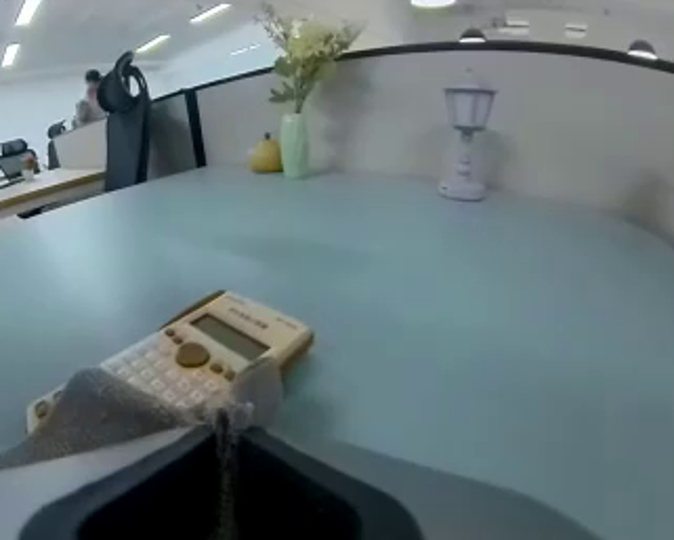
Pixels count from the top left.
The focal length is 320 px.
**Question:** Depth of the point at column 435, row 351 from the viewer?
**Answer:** 19.2 cm

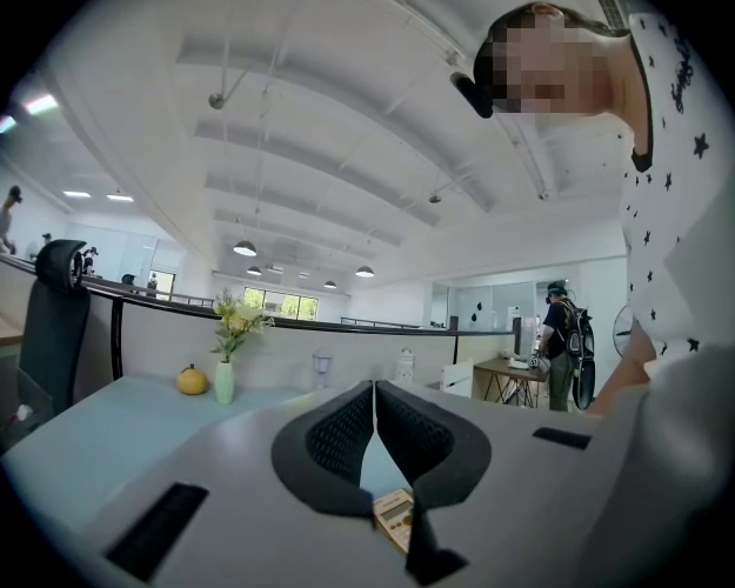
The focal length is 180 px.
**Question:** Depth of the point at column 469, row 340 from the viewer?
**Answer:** 124.4 cm

